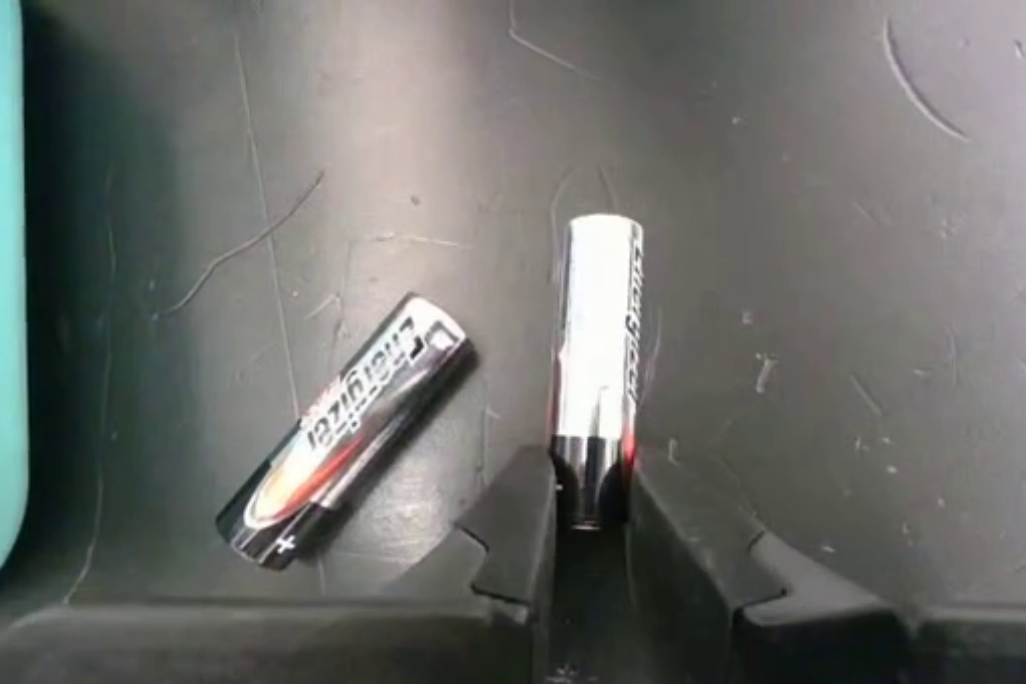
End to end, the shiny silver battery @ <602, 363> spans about 5 cm.
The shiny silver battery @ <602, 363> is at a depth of 10 cm.
